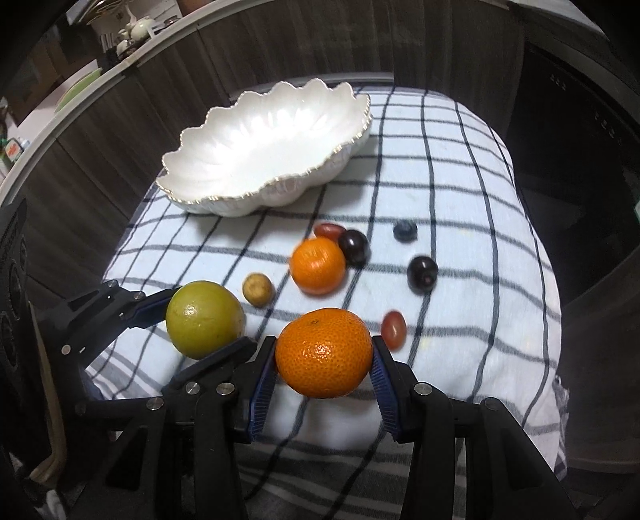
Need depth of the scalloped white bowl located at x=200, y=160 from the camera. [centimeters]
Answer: 30.7 centimeters
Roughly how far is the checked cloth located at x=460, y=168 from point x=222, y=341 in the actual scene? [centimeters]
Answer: 29.4 centimeters
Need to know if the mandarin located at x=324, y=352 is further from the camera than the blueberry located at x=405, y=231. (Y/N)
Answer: N
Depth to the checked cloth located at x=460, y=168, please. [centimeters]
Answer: 23.8 centimeters
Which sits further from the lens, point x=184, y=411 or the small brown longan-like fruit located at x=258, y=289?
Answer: the small brown longan-like fruit located at x=258, y=289
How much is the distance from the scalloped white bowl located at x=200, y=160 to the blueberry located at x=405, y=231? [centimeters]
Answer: 30.6 centimeters
